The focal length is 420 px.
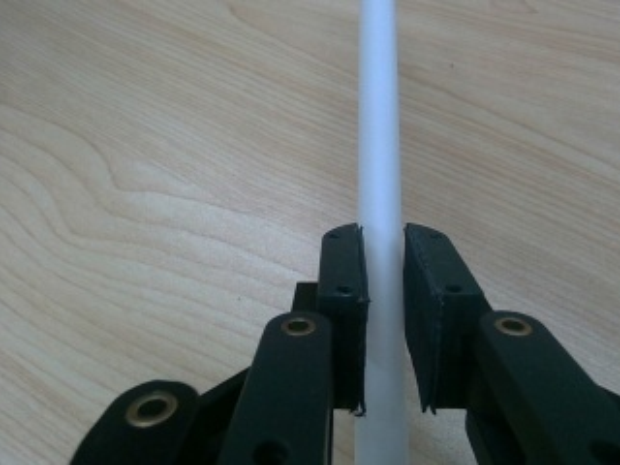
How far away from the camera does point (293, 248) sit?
15.8 cm

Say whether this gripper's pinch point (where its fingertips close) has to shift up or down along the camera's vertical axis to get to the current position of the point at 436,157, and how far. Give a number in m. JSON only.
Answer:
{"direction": "up", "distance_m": 0.036}

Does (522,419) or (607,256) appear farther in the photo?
(607,256)

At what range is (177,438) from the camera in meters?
0.05

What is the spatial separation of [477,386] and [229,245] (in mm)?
113

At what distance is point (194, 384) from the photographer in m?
0.14

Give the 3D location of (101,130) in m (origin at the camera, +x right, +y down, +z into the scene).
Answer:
(-0.094, -0.046, 0.199)

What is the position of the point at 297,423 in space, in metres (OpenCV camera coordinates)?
(-0.001, 0.023, 0.051)

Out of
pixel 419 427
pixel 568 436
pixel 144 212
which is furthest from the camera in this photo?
pixel 144 212

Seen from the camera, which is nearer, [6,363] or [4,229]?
[6,363]

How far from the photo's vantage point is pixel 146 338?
0.505 ft

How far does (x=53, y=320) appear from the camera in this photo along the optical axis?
164 millimetres

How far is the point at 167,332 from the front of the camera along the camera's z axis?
0.503ft

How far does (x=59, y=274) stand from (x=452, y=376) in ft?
0.51

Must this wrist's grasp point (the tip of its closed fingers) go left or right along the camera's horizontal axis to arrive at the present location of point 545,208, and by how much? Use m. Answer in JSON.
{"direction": "right", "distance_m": 0.067}

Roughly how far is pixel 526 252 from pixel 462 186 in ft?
0.11

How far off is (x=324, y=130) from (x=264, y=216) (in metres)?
0.04

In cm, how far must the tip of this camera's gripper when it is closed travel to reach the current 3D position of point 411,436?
5.7

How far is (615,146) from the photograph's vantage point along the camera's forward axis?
15.0 centimetres

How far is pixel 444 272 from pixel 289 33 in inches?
6.53

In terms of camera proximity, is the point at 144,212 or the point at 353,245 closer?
the point at 353,245

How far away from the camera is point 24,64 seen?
22.7 centimetres

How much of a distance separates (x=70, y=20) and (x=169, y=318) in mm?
183

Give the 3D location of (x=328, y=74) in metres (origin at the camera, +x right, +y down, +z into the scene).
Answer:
(0.009, -0.071, 0.189)

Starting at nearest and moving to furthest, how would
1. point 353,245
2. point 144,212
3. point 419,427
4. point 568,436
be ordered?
point 568,436 → point 353,245 → point 419,427 → point 144,212

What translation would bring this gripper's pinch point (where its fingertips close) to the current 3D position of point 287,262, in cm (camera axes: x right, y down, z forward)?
(-2.6, 0.5, 4.5)

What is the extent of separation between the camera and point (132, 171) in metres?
0.19
